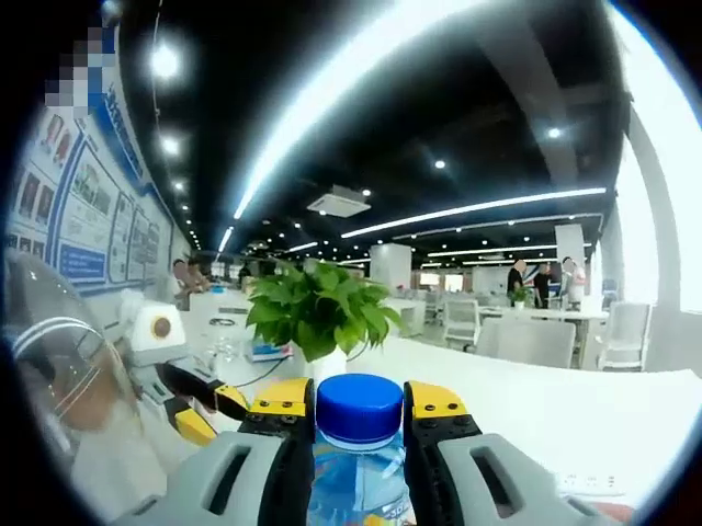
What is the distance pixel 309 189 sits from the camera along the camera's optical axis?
3.753 m

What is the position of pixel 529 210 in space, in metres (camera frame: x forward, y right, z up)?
(3.503, 3.231, 1.129)

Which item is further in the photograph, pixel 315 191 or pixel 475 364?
pixel 315 191

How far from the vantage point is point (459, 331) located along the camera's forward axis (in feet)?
8.417

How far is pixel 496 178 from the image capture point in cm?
283.7

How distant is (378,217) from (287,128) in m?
2.772

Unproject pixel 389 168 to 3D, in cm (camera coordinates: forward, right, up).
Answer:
(308.8, 41.8, 145.4)

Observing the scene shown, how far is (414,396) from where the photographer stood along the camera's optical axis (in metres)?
0.084

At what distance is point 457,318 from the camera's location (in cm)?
262.2

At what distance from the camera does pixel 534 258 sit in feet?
14.923

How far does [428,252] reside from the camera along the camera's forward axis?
5.436 m

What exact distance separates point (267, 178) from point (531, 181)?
420.1 cm

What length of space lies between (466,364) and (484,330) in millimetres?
249

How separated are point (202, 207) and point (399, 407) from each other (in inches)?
215.87

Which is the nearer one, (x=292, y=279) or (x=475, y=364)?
(x=292, y=279)

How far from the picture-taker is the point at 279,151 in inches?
101.51

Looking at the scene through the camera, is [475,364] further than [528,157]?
No

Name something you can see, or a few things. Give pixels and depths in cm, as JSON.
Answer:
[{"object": "blue cap", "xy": [359, 408], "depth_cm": 8.0}, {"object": "potted green plant", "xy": [324, 312], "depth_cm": 46.8}]
